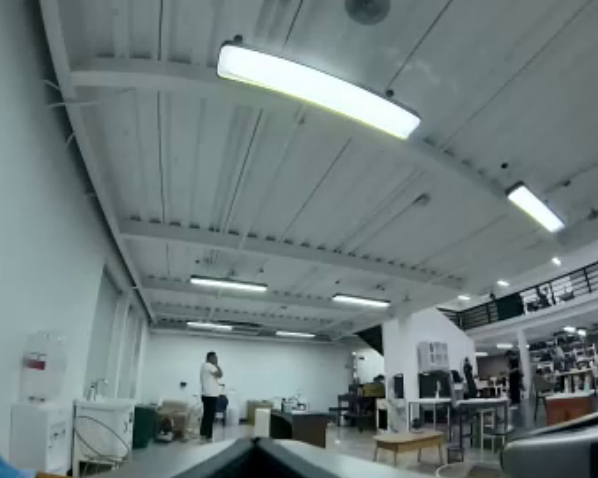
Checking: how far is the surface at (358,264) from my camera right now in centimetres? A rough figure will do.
Approximately 391 centimeters
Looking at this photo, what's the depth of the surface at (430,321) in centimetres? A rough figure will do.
Approximately 546 centimeters
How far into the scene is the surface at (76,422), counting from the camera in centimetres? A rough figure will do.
Approximately 158 centimeters
